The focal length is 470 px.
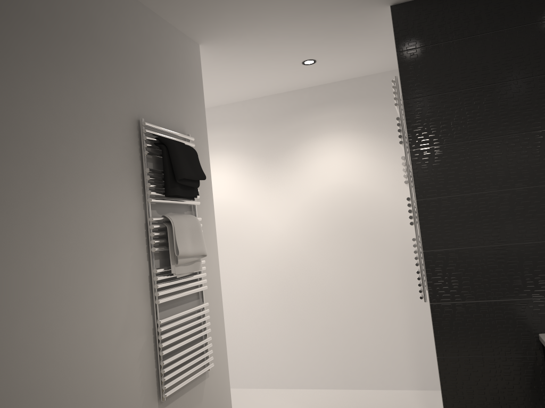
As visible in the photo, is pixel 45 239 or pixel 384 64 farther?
pixel 384 64

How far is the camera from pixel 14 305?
1.47 metres

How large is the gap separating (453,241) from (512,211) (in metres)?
0.33

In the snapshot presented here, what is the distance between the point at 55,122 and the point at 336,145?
8.54 feet

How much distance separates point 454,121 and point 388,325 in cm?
188

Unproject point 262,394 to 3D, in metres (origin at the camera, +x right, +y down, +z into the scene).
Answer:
(-0.09, 1.71, 3.90)

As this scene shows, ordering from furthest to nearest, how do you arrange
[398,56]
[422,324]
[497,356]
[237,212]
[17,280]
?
[237,212], [422,324], [398,56], [497,356], [17,280]

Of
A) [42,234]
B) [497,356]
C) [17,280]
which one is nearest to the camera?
[17,280]

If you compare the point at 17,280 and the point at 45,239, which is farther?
the point at 45,239

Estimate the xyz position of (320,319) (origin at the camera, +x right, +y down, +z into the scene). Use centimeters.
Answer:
(40, 109, 392)

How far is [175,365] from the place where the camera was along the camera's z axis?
2181 millimetres

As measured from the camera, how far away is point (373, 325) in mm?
3773

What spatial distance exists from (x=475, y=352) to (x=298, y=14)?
2067 millimetres

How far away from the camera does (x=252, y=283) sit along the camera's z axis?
13.6 ft

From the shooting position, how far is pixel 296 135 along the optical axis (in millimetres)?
4082

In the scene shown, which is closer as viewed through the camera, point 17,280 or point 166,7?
point 17,280

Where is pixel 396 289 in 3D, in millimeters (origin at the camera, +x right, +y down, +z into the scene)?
(979, 798, 3731)

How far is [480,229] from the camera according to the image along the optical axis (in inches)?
97.0

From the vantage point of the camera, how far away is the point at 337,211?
155 inches

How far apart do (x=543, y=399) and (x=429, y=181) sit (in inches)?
47.5

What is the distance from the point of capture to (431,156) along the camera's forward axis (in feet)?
8.42

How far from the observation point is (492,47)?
2496 mm

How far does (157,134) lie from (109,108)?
11.9 inches
